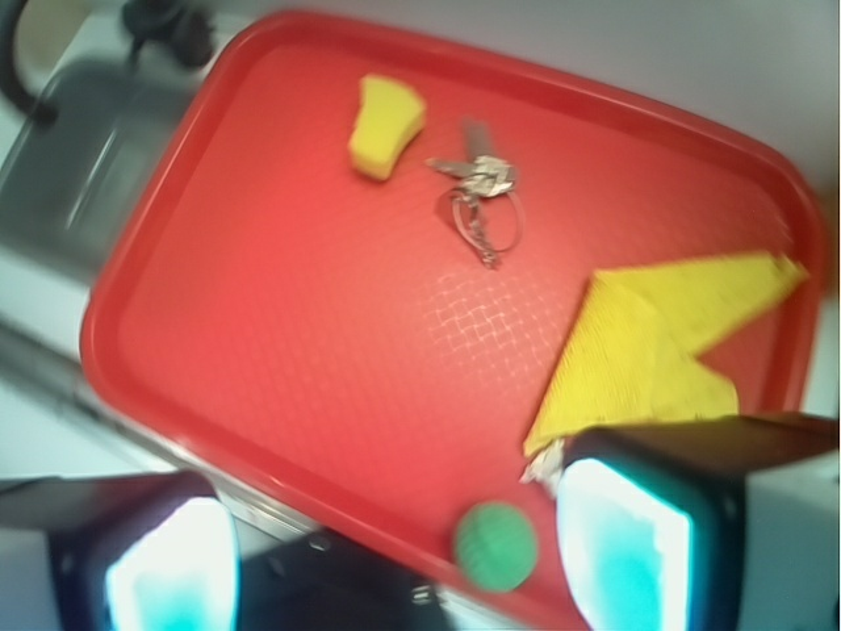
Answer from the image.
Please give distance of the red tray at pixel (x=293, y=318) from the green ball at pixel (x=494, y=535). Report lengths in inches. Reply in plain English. About 6.3 inches.
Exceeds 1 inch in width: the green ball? yes
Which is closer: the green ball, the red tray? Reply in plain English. The green ball is closer.
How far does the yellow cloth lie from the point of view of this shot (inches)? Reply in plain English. The yellow cloth sits about 8.4 inches away.
